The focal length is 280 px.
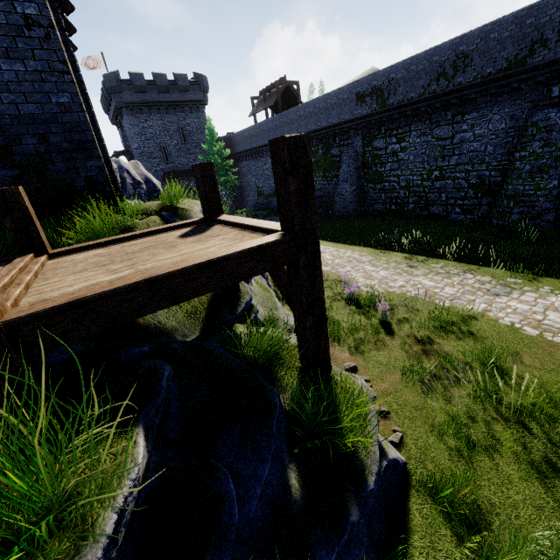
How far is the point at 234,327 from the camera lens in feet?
18.3

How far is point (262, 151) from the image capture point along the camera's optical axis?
3612 cm

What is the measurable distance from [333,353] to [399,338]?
1874 mm

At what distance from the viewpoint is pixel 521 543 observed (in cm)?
330

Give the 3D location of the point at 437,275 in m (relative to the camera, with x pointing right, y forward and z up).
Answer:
(6.26, 11.10, 0.19)

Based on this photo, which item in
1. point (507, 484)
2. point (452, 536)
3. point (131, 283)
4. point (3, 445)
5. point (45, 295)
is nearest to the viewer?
point (3, 445)

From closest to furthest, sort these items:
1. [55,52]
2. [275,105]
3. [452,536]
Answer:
[452,536] → [55,52] → [275,105]

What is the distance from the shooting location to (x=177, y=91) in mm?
34375

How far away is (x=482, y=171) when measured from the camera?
17.1 m

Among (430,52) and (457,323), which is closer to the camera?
(457,323)

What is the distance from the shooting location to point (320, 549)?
8.02 ft

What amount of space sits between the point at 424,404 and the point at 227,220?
5222 millimetres

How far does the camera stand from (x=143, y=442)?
6.23ft

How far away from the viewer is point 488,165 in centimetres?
1672

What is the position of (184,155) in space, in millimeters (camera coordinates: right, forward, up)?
(-12650, 36969, 16463)

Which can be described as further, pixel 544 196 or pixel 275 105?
pixel 275 105

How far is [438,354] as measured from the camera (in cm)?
680

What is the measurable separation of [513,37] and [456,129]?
4.55m

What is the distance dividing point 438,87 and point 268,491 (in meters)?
22.3

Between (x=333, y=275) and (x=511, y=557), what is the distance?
9937 mm

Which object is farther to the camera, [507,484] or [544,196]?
[544,196]

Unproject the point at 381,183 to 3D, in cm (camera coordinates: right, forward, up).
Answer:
(839, 2323, 802)

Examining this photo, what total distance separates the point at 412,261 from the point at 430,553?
36.5 feet
